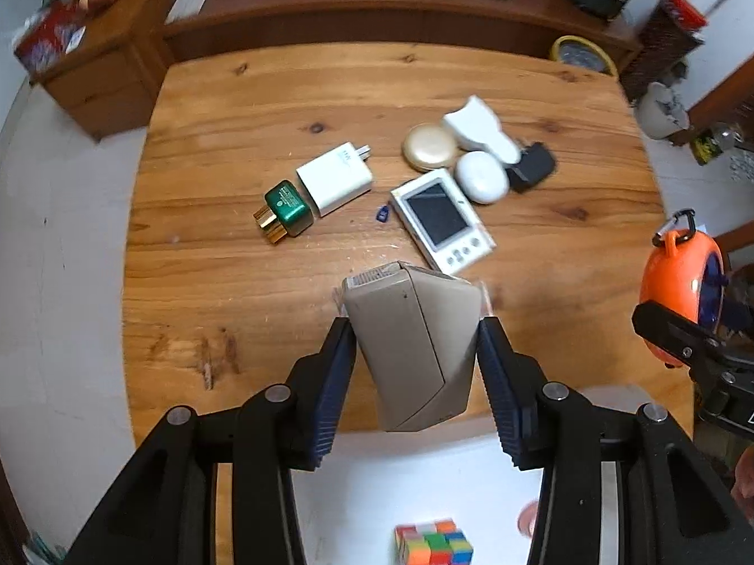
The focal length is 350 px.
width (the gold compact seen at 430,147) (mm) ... 55
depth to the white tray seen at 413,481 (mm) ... 249
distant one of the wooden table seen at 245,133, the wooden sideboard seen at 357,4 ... wooden sideboard
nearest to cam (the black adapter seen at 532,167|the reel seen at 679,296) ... reel
